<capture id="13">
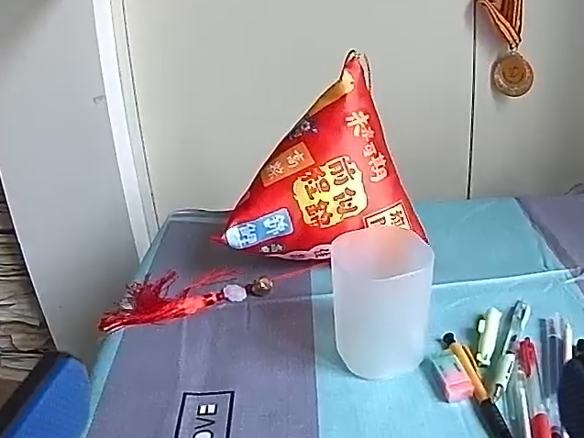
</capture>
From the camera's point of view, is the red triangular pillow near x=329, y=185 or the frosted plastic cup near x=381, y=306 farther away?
red triangular pillow
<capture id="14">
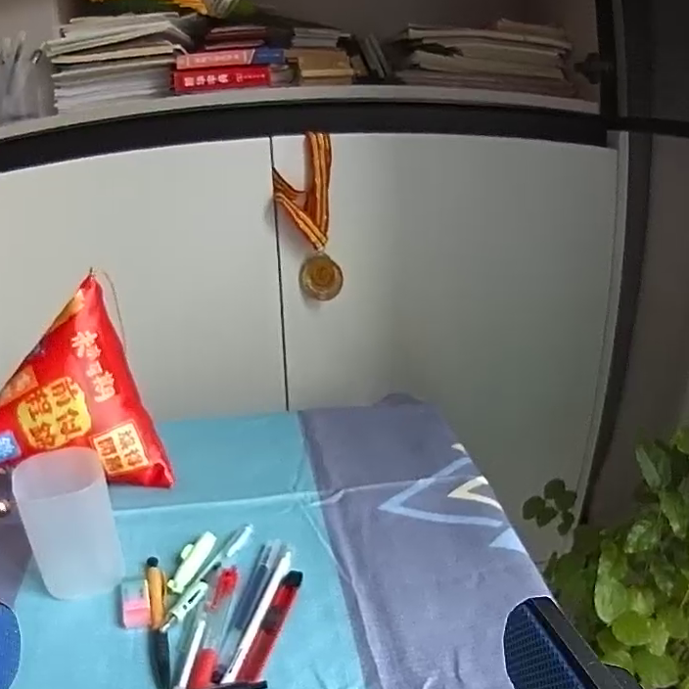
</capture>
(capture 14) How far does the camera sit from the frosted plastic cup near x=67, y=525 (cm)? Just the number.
39.8
